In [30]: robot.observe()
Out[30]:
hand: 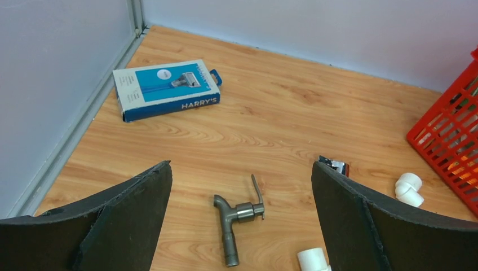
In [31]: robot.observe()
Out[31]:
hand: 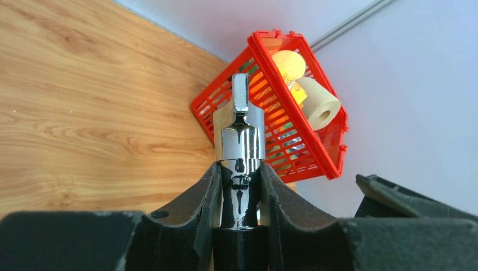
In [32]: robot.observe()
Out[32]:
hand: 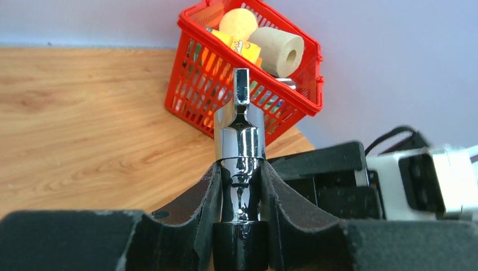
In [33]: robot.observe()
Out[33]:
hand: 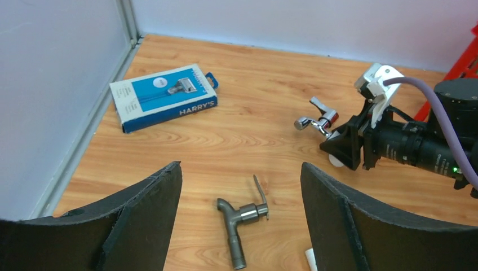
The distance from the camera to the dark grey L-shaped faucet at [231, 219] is 14.4 inches.
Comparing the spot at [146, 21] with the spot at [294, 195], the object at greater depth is the spot at [146, 21].
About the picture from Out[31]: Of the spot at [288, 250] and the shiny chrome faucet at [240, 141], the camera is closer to the spot at [288, 250].
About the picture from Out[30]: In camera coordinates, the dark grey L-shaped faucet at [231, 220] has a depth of 14.4 inches.
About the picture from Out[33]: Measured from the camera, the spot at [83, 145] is 17.6 inches away.
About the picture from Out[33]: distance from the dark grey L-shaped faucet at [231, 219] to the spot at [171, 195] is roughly 10.2 inches
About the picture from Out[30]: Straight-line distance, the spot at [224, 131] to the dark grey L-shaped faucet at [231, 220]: 7.3 inches.
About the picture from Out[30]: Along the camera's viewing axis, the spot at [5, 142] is 13.2 inches out.
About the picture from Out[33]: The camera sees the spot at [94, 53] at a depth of 20.3 inches.
